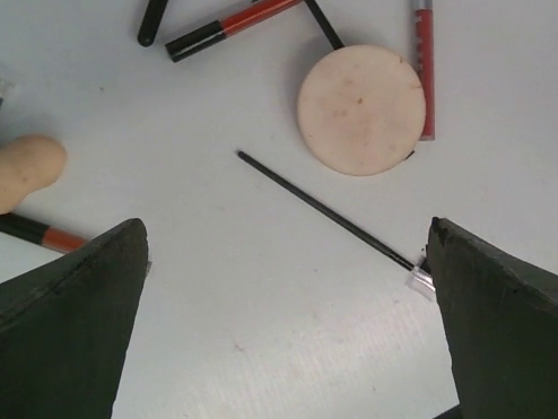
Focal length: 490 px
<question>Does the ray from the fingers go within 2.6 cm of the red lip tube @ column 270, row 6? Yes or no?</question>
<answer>No</answer>
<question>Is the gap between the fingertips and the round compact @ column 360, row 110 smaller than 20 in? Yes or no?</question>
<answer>Yes</answer>
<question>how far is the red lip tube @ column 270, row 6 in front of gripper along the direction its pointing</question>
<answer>Approximately 21.0 cm</answer>
